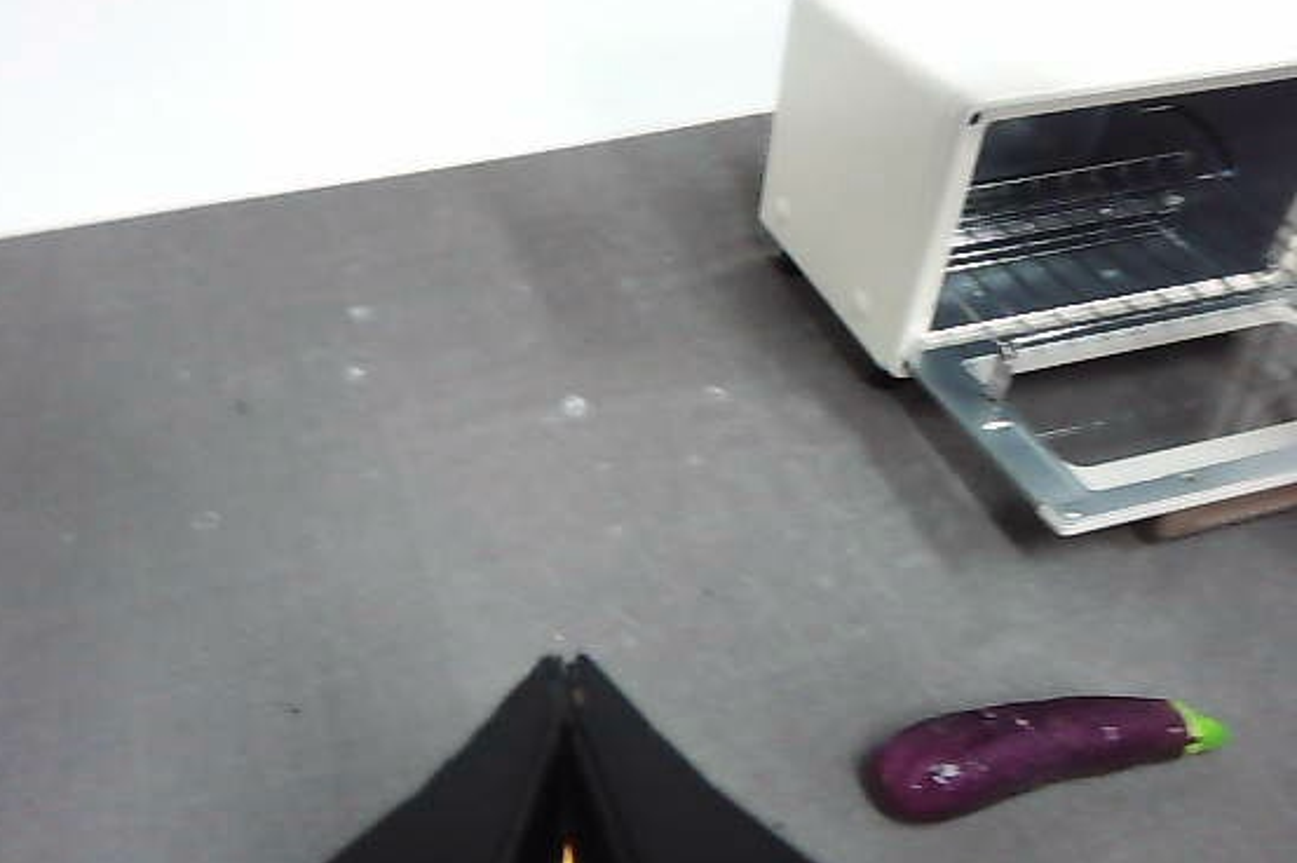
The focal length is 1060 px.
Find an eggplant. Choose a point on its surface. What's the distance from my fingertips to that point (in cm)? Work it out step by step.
Where the fingertips would meet: at (572, 730), depth ≈ 12.3 cm
Eggplant: at (1035, 751), depth ≈ 45.8 cm
Forward = object depth − fingertip depth = 45.8 − 12.3 = 33.5 cm
Right of the fingertips ≈ 20.1 cm
Down from the fingertips ≈ 8.9 cm
Total distance = √(forward² + right² + down²) = √(33.5² + 20.1² + 8.9²) = 40.1 cm
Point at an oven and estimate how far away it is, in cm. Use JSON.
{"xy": [876, 144], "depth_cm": 62.2}
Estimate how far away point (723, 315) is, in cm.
74.8
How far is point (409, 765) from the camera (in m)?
0.490
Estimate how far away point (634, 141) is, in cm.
94.4
